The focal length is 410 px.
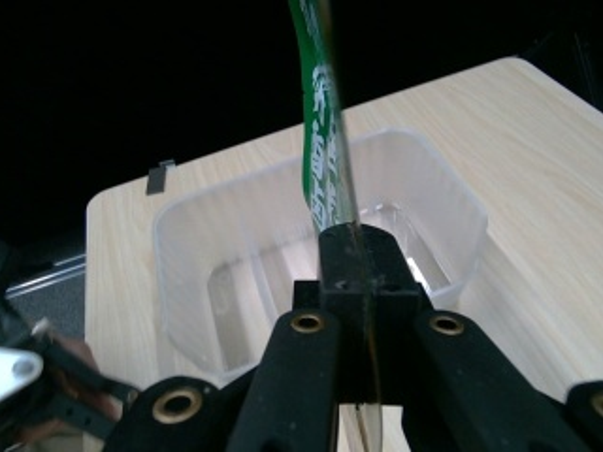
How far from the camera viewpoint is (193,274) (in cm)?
38.0

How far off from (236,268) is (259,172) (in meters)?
0.106

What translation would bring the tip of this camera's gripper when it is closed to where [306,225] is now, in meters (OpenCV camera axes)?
(-0.007, -0.008, 0.296)

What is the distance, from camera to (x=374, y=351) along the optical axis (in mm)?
76

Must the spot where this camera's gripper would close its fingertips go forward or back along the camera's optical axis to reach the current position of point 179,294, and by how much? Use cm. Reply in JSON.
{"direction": "forward", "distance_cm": 21.6}

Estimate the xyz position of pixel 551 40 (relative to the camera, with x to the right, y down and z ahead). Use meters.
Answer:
(0.791, -0.588, 1.266)

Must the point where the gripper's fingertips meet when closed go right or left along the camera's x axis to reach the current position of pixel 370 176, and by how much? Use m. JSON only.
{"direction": "right", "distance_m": 0.054}

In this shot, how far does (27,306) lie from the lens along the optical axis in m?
1.222

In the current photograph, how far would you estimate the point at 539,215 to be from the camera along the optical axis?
391 mm

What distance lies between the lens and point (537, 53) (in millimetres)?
1307

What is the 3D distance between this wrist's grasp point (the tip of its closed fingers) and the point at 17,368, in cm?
15.5

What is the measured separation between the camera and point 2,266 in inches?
15.25

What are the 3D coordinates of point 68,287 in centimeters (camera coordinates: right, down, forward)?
(-69.7, 18.4, 124.1)

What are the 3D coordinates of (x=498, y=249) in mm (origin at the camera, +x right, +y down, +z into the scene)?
(183, 22, 374)

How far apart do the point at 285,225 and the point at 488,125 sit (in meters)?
0.281

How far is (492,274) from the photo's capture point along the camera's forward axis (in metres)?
0.360

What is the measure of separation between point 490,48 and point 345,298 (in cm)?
139.1

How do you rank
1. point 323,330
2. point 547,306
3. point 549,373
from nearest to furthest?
point 323,330 → point 549,373 → point 547,306

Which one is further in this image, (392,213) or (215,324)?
(392,213)

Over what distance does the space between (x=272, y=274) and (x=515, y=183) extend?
268mm

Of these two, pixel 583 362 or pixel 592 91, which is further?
pixel 592 91

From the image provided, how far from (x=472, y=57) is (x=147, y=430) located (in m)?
1.394

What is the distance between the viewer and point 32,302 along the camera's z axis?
4.027 ft

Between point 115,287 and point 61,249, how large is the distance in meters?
0.930

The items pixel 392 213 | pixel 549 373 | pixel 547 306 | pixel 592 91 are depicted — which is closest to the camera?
pixel 549 373

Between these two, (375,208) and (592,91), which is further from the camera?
(592,91)

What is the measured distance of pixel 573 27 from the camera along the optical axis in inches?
47.54
